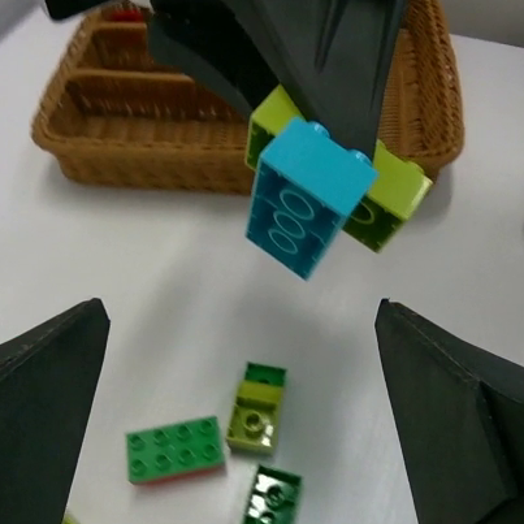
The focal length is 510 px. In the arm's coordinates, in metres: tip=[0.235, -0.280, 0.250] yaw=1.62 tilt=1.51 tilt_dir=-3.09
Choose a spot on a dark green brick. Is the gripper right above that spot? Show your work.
Dark green brick: pixel (271, 511)
Going straight down, the gripper lands at: (272, 486)
Gap right in the picture ≈ -0.002 m
Gap up in the picture ≈ -0.015 m
Picture right, in the arm's axes = (cos(yaw), sin(yaw)) = (cos(1.62), sin(1.62)) = (-0.049, 0.999)
Picture up, in the arm's axes = (-sin(yaw), cos(yaw)) = (-0.999, -0.049)
Move = gap right × picture right + gap up × picture up = -0.002 × (-0.049, 0.999) + (-0.015) × (-0.999, -0.049) = (0.015, -0.001) m
Target = tip + move = (0.235, -0.280) + (0.015, -0.001) = (0.250, -0.281) m
Distance to move = √(0.015² + (-0.001)²) = 0.015 m
Lined up (within 0.02 m)? 0.015 < 0.02, so yes
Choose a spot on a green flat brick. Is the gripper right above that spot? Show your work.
Green flat brick: pixel (174, 447)
Going straight down, the gripper lands at: (272, 486)
Gap right in the picture ≈ -0.064 m
Gap up in the picture ≈ 0.023 m
Picture right, in the arm's axes = (cos(yaw), sin(yaw)) = (cos(1.62), sin(1.62)) = (-0.049, 0.999)
Picture up, in the arm's axes = (-sin(yaw), cos(yaw)) = (-0.999, -0.049)
Move = gap right × picture right + gap up × picture up = -0.064 × (-0.049, 0.999) + 0.023 × (-0.999, -0.049) = (-0.020, -0.065) m
Target = tip + move = (0.235, -0.280) + (-0.020, -0.065) = (0.215, -0.345) m
Distance to move = √((-0.020)² + (-0.065)²) = 0.068 m
Lined up (within 0.02 m)? 0.068 ≥ 0.02, so no
